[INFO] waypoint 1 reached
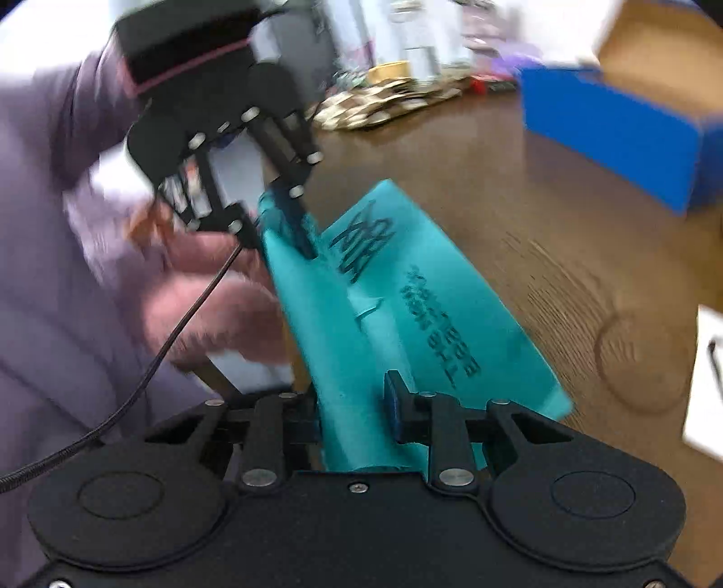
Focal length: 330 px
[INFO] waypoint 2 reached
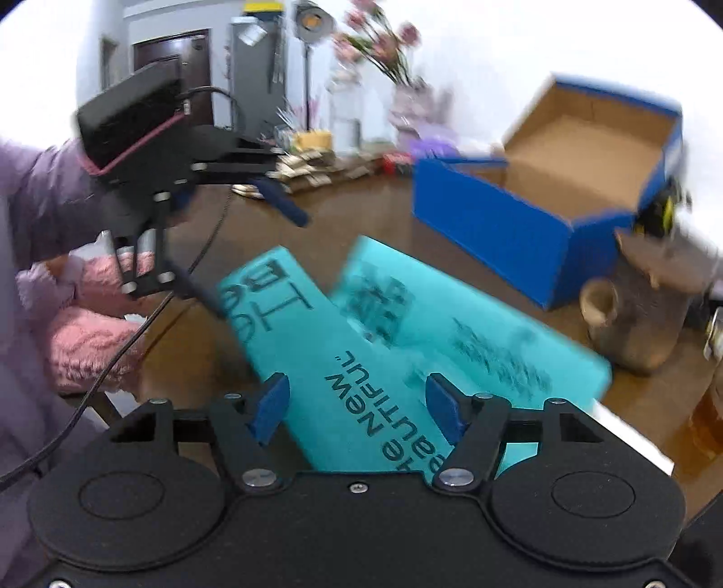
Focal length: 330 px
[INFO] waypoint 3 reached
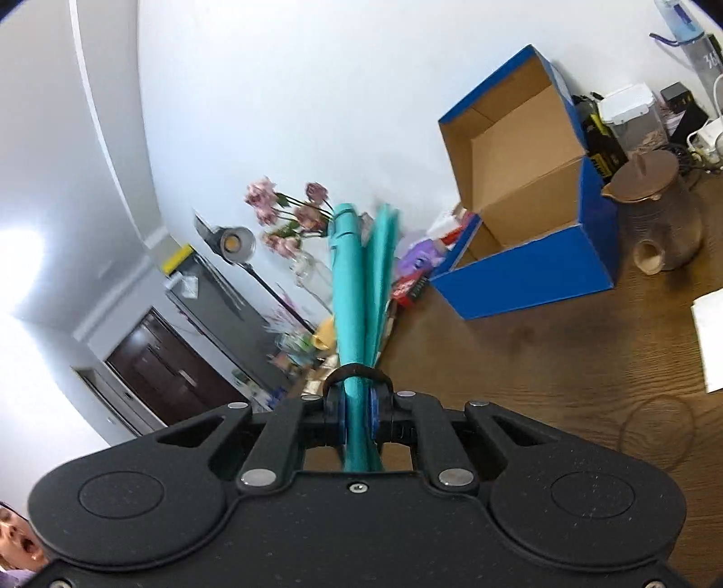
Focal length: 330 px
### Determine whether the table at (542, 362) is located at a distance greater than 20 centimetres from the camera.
Yes

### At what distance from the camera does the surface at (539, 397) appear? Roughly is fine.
31 centimetres

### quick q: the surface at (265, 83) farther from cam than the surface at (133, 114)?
No

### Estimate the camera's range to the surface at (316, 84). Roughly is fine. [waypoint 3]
82 centimetres

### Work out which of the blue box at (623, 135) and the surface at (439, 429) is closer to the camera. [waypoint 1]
The surface at (439, 429)

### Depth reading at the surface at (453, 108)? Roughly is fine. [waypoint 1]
54 centimetres

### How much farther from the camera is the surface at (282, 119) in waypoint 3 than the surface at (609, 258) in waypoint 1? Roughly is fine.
81 centimetres

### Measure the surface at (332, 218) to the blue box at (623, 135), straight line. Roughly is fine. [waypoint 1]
34 centimetres

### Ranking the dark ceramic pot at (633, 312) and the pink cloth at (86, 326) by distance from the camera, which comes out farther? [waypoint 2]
The pink cloth

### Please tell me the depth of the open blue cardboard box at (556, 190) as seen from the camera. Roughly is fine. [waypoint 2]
47 centimetres

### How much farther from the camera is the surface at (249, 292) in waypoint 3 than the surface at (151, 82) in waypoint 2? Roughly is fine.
281 centimetres

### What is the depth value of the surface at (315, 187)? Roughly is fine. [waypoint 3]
91 centimetres

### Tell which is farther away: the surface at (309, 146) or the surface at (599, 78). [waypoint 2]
The surface at (309, 146)

